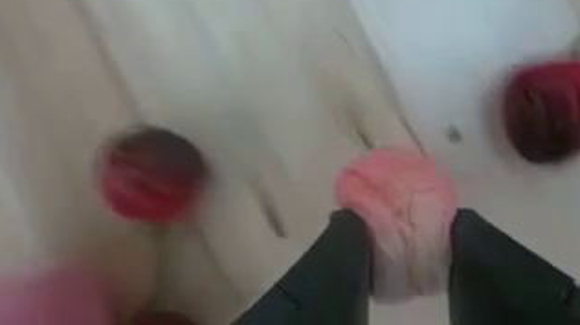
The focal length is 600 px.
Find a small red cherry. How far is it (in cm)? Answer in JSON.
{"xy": [153, 169], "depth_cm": 11.9}
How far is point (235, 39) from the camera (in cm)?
13.5
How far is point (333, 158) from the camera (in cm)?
13.5
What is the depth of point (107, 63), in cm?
13.5
